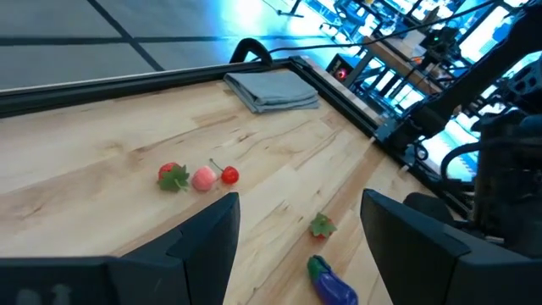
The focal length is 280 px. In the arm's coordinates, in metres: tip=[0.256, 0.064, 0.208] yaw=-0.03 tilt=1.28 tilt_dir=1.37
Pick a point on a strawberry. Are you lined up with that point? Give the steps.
Strawberry: at (174, 176)
Where the gripper would land if lowered vertically: below the image
Offset right in the image: about -0.041 m
Offset up in the image: about 0.161 m
Image right, in the arm's axes = (cos(yaw), sin(yaw)) = (cos(-0.03), sin(-0.03)) = (1.000, -0.030)
Image up, in the arm's axes = (-sin(yaw), cos(yaw)) = (0.030, 1.000)
Move = offset right * image right + offset up * image up = -0.041 * (1.000, -0.030) + 0.161 * (0.030, 1.000) = (-0.036, 0.162) m
Target = tip + move = (0.256, 0.064) + (-0.036, 0.162) = (0.220, 0.226) m
Length of the move = sqrt((-0.036)^2 + 0.162^2) = 0.166 m
Lined up (within 0.02 m)? 0.166 >= 0.02, so no
